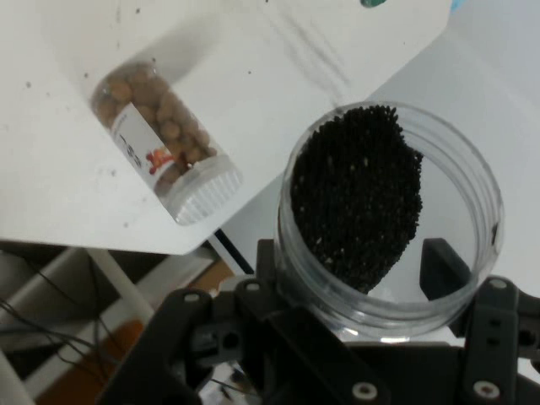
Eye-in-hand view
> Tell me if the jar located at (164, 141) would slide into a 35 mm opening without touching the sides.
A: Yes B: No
B
